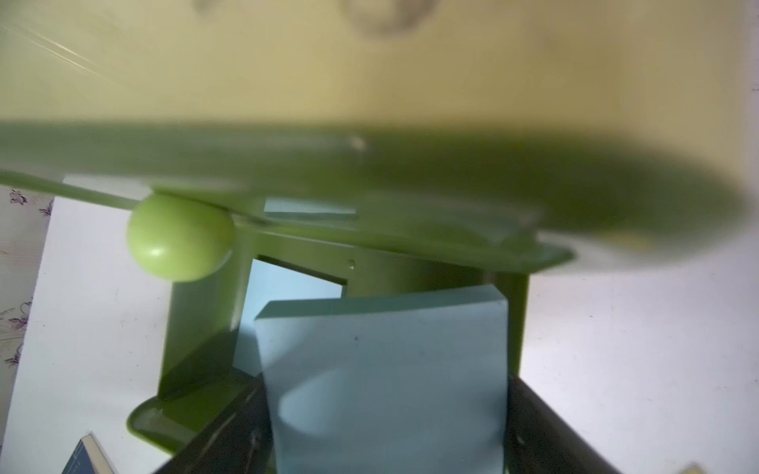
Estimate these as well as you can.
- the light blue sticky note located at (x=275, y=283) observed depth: 191 millimetres.
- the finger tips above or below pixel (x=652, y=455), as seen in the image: Above.
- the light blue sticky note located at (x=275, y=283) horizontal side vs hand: Left.
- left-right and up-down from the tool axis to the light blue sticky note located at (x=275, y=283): 77 millimetres left and 26 millimetres down.
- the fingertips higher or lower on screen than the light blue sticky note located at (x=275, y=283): Lower.
